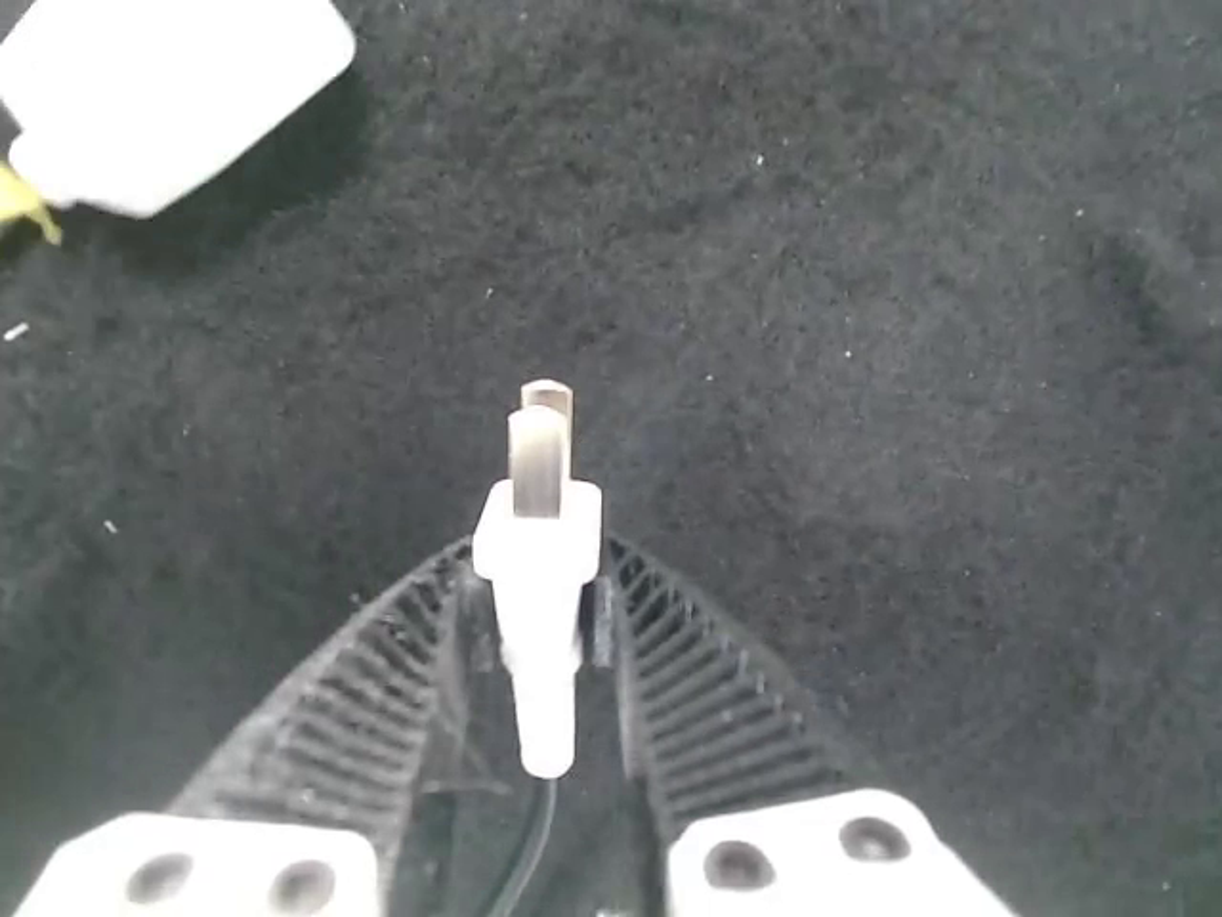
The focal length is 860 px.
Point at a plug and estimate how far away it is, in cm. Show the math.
Pixel: (543, 640)
Endpoints: (485, 579), (592, 579)
Size in pixels = 592 - 485 = 107 px
Real size ~ 1.4 cm
Depth = focal length * real size / size in pixels = 860 * 1.4 / 107 = 11.3 cm
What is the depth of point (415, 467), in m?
0.155
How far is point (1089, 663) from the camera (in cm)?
15.9
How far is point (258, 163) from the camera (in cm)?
15.2
